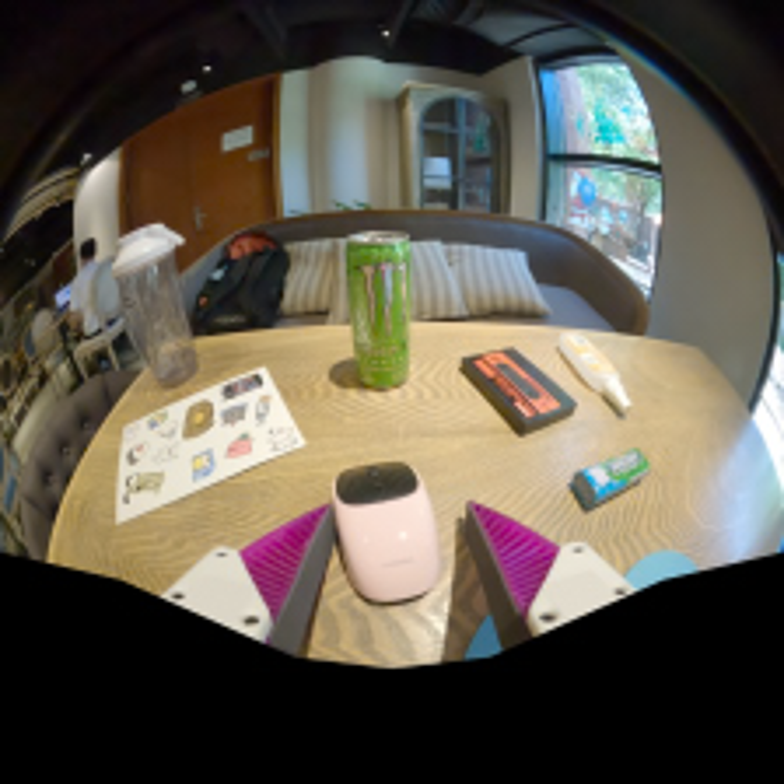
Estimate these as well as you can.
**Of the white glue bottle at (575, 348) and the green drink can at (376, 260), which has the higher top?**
The green drink can.

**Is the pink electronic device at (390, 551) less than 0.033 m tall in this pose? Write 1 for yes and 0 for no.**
0

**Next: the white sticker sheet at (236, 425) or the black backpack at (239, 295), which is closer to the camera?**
The white sticker sheet.

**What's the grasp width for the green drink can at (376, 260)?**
Around 0.051 m.

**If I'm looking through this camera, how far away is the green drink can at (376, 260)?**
Around 0.241 m.

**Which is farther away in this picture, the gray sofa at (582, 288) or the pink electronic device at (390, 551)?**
The gray sofa.

